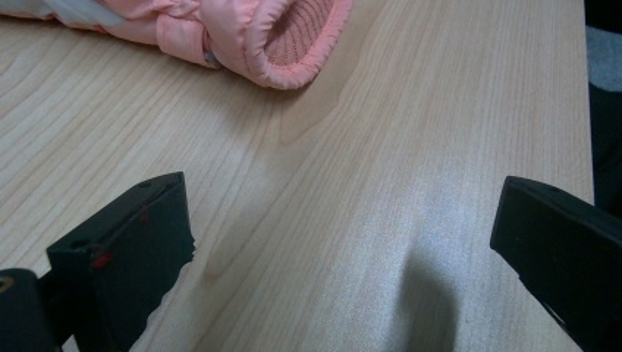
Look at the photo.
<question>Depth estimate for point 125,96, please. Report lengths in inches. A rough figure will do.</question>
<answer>5 inches</answer>
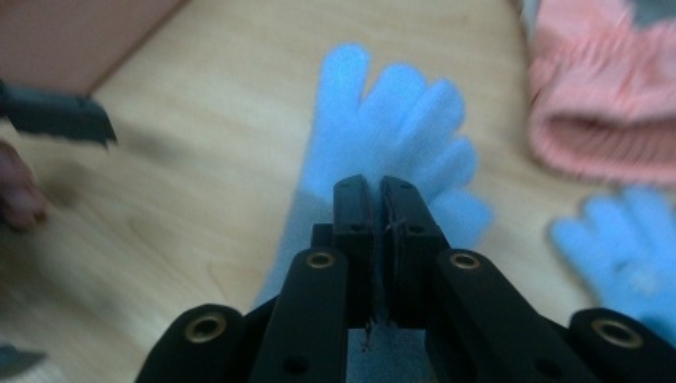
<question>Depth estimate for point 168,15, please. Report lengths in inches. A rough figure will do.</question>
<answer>11 inches</answer>
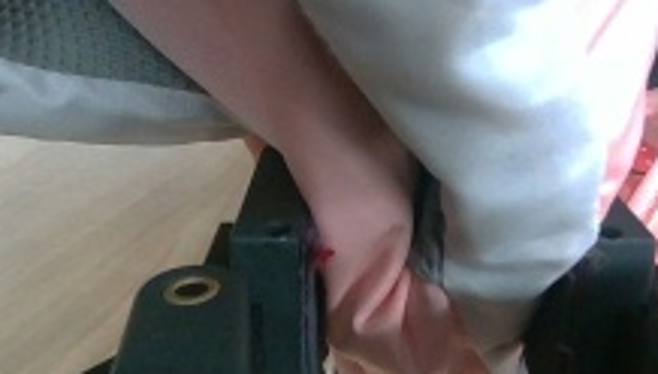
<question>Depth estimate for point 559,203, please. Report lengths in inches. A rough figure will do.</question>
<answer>3 inches</answer>
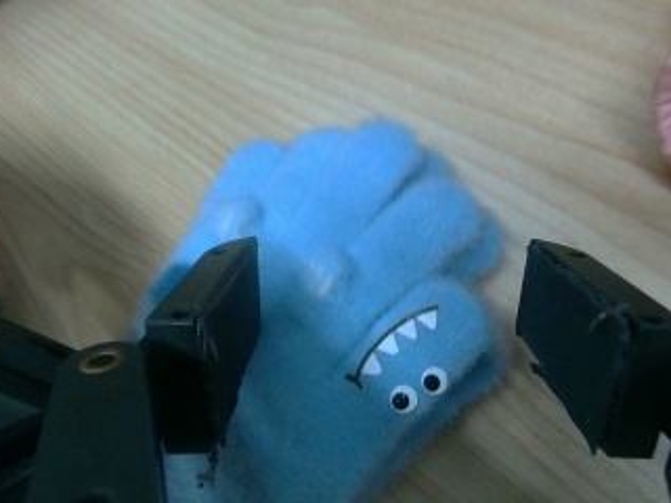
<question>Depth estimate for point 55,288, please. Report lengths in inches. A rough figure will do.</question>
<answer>6 inches</answer>
